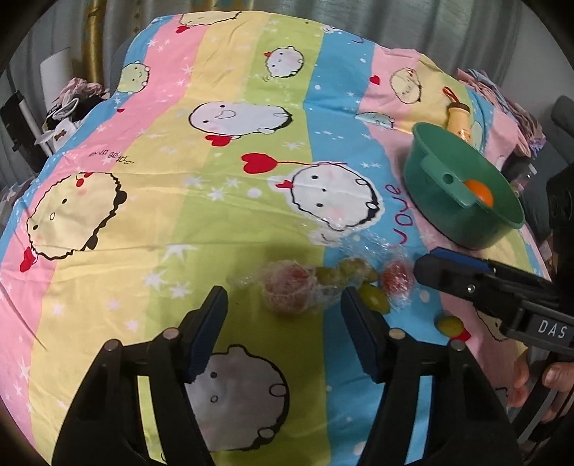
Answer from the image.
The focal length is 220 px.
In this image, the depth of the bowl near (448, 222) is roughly 7.7 in.
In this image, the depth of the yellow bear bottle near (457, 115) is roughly 13.8 in.
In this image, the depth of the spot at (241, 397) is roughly 4.0 in.
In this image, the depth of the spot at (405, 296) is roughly 5.5 in.
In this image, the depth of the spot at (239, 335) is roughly 5.0 in.
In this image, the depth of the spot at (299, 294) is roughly 4.8 in.
